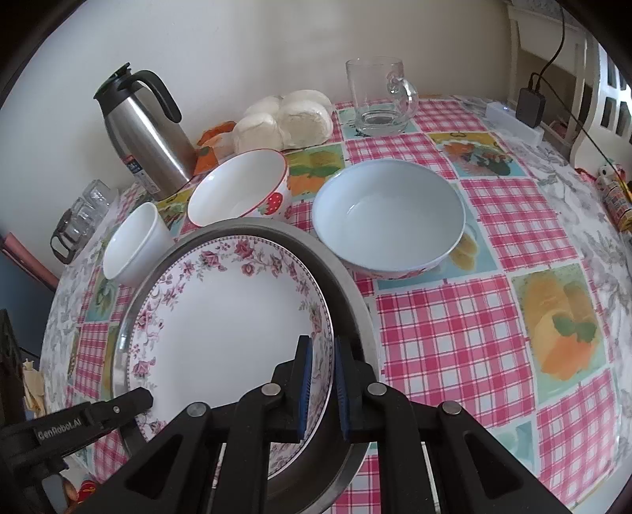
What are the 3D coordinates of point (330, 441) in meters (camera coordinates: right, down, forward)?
(0.005, 0.077, 0.097)

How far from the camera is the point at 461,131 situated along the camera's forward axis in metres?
0.278

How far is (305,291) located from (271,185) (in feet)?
0.502

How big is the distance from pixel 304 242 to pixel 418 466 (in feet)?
0.432

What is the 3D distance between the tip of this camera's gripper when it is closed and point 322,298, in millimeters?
26

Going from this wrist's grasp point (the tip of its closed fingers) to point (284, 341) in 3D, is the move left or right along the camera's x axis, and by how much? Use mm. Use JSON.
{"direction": "left", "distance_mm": 24}

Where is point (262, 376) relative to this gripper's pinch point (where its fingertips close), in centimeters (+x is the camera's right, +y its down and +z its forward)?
(-4.0, 2.8, 2.0)

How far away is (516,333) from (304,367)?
0.173 meters

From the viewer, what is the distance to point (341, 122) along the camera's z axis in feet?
1.143

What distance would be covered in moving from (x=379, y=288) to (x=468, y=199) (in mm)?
146

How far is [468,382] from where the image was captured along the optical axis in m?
0.141

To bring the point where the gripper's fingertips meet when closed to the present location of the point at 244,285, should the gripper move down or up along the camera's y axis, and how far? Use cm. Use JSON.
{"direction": "up", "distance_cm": 3.2}

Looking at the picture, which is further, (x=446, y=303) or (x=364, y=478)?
(x=446, y=303)

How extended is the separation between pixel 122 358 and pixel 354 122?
445 millimetres

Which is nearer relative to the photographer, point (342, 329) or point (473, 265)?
point (342, 329)

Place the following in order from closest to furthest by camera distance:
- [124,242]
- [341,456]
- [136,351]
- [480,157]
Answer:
[341,456] → [136,351] → [480,157] → [124,242]

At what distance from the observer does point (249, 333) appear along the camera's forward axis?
0.166m

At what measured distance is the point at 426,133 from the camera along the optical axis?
289 mm

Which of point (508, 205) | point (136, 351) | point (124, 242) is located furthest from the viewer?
point (124, 242)

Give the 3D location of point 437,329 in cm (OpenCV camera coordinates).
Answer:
(8.9, 3.9, 16.7)

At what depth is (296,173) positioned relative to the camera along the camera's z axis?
291 mm

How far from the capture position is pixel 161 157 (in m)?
0.314

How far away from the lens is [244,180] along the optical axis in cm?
25.7

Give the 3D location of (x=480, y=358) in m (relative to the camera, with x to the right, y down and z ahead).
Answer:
(0.120, 0.060, 0.146)

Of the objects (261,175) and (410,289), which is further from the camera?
(261,175)

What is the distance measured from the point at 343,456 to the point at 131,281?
286 mm

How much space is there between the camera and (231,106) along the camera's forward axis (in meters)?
0.412
